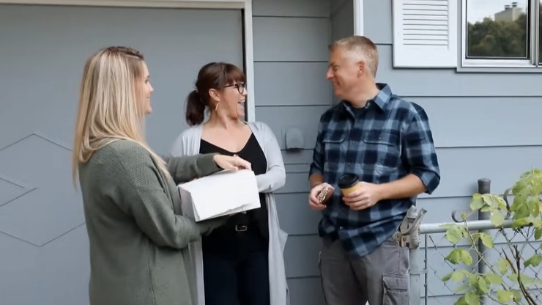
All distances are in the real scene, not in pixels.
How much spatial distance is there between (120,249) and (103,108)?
0.41m

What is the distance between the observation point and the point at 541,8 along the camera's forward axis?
110 inches

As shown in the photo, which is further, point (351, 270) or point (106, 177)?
point (351, 270)

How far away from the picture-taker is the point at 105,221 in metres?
1.44

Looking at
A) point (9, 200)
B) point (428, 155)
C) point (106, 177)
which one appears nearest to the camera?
point (106, 177)

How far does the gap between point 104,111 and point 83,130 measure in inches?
3.6

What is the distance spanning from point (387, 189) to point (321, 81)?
3.42ft

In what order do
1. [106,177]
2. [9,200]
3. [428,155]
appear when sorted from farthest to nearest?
[9,200]
[428,155]
[106,177]

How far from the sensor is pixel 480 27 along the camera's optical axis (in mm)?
2716

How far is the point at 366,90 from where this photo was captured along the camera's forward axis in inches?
79.4

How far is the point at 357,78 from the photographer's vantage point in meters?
2.01

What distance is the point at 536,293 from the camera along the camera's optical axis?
8.93ft

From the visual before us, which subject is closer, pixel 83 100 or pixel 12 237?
pixel 83 100

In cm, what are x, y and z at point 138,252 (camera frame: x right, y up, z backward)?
(-39, -29, -146)

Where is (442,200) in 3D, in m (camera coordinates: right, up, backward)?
(0.89, -0.25, -2.63)

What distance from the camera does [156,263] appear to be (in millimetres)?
1480

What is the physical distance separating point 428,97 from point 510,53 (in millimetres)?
590

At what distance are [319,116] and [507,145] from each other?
3.32ft

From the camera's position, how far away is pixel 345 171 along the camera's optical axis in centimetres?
202

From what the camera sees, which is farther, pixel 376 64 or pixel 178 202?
pixel 376 64

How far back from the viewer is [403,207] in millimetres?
1996

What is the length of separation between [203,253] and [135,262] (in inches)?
24.7

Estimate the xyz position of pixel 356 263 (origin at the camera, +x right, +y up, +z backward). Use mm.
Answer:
(335, -436, -1978)
